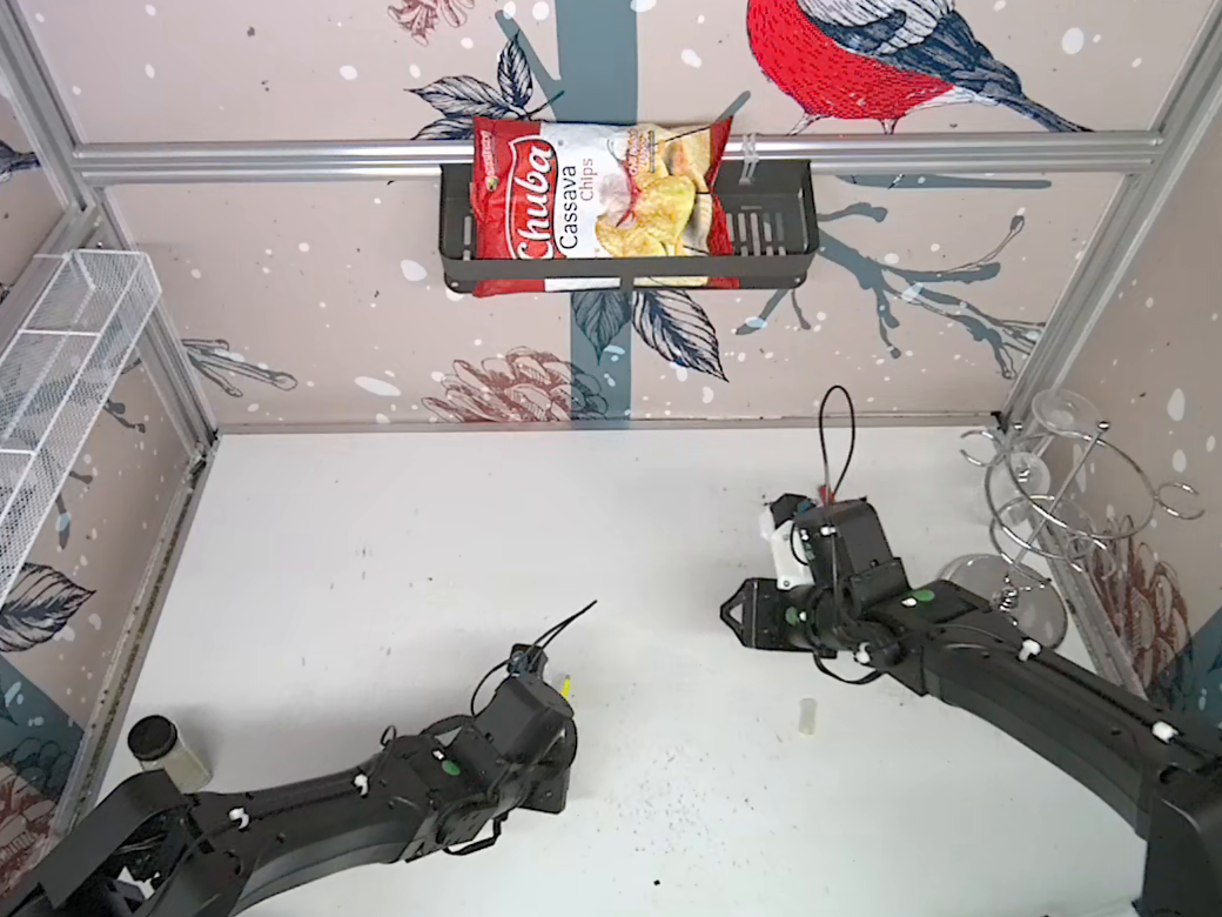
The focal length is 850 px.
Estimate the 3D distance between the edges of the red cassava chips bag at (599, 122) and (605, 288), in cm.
16.5
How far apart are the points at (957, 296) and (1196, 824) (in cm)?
84.6
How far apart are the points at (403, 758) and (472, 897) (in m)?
0.288
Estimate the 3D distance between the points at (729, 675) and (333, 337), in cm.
67.7
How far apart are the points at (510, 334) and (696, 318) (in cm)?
25.4
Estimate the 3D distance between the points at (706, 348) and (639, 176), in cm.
36.9
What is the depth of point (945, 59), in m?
0.899
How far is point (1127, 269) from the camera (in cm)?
103.7
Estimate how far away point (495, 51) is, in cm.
89.9
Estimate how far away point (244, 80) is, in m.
0.900
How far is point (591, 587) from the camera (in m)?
1.059
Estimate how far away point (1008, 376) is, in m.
1.227
